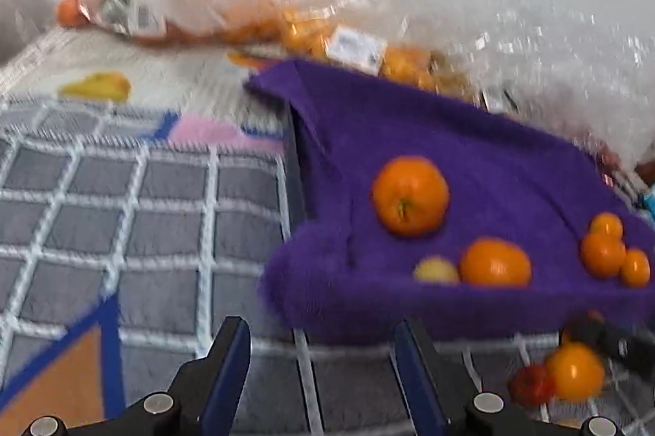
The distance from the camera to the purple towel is 15.0 cm.
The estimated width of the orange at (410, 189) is 4.2 cm.
